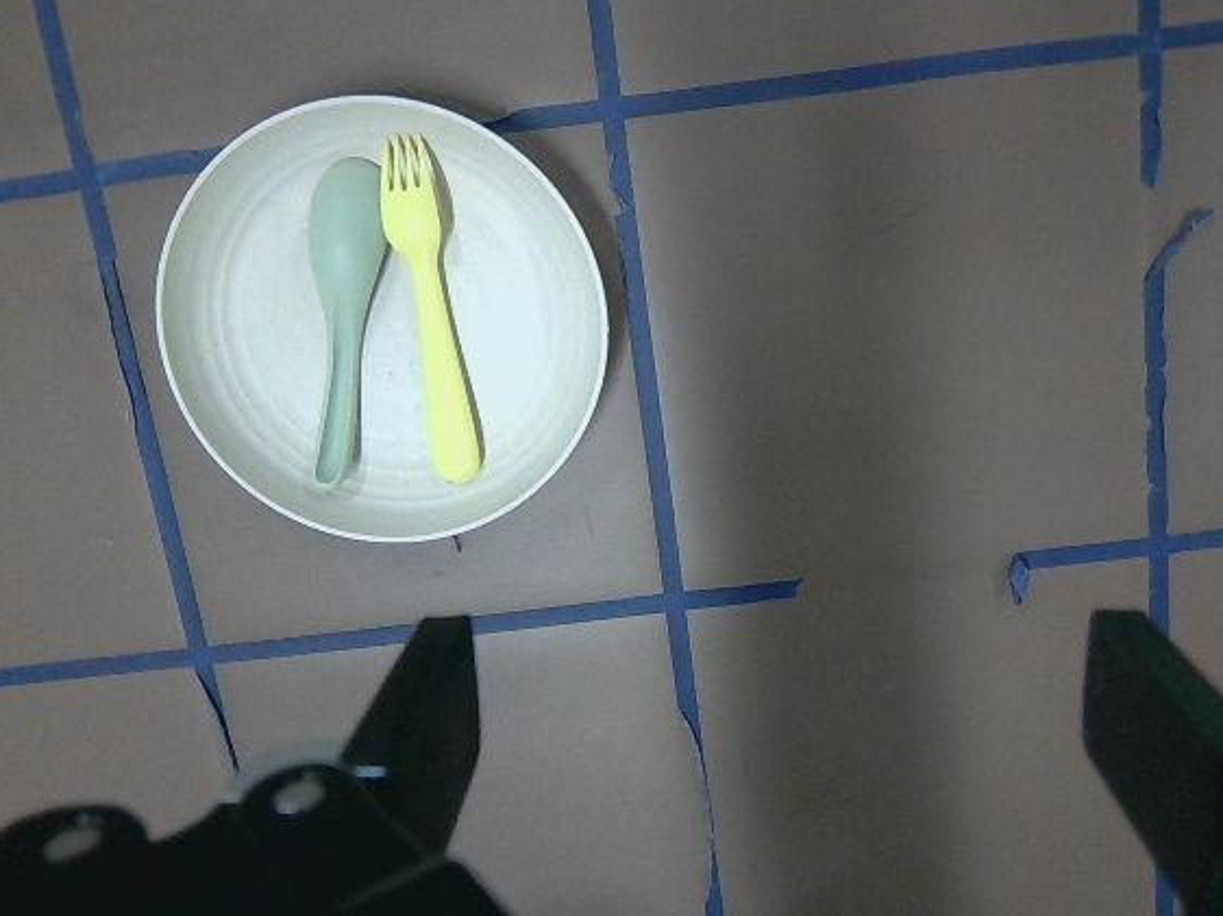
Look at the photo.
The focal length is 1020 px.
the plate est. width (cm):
19.7
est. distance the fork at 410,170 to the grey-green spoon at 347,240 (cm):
4.3
